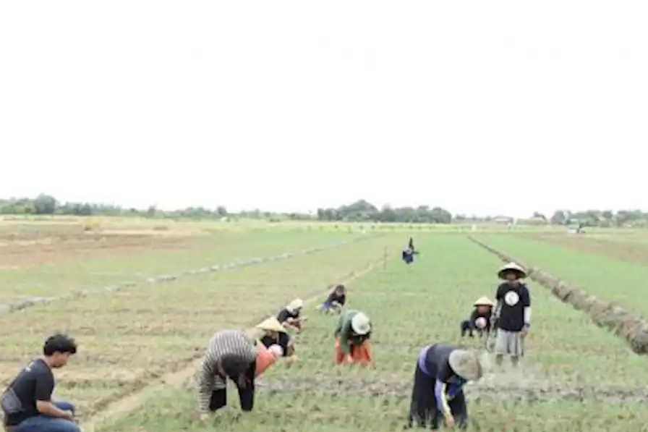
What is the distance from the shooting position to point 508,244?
62.8 metres

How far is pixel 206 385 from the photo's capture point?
8.38 m

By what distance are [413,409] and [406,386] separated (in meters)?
2.10

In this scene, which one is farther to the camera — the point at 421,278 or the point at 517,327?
the point at 421,278

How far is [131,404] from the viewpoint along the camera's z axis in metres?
9.76

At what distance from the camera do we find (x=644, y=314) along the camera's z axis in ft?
57.8

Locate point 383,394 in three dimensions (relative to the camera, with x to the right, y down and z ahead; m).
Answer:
(0.68, 2.04, 9.96)

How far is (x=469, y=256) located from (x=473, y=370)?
36739 millimetres

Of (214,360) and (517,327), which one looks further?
(517,327)

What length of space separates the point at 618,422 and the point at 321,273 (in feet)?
74.5

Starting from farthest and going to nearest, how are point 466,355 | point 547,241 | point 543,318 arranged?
point 547,241, point 543,318, point 466,355

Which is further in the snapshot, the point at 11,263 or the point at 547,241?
the point at 547,241

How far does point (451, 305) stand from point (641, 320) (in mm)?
4758

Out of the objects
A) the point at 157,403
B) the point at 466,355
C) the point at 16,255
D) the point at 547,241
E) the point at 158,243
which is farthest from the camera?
the point at 547,241

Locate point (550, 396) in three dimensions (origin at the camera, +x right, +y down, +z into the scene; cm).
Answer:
(262, 210, 1003)

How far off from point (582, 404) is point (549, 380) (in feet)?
5.26

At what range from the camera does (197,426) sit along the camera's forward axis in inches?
321

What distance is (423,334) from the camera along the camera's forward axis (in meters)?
15.2

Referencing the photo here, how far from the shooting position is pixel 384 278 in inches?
1113

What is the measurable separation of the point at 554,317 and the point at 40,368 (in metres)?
13.2

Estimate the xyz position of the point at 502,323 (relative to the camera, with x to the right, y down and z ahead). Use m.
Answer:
(2.35, 1.42, 11.43)

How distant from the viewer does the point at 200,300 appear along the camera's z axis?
20927 mm

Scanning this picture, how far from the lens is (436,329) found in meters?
15.9
